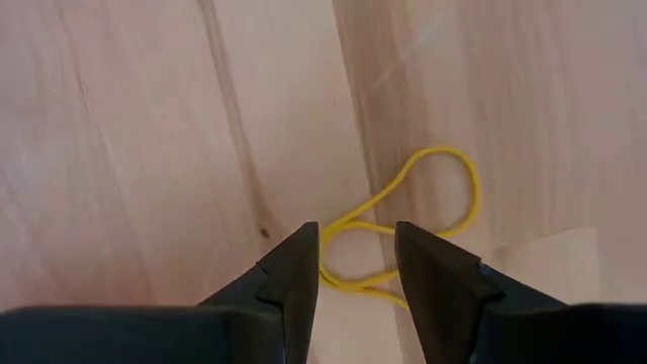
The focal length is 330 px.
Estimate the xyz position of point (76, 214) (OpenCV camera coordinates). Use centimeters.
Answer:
(-9.5, 1.1, 12.3)

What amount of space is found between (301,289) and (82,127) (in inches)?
4.11

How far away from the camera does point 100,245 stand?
0.412 feet

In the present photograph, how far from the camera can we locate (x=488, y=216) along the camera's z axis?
14.0 centimetres

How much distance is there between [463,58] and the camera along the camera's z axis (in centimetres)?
12.9

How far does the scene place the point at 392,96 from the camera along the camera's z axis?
0.421 feet

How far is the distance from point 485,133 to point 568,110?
0.124ft

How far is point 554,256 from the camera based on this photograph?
0.478 ft

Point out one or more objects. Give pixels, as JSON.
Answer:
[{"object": "yellow rubber band", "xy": [425, 218]}]

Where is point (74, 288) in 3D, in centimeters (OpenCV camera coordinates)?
(-9.9, 4.1, 12.7)

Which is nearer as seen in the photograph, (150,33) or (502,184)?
(150,33)

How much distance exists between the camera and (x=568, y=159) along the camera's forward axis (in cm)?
13.9

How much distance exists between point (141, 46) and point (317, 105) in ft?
0.220

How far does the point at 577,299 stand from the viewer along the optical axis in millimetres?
150

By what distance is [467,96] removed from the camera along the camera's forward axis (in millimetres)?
131
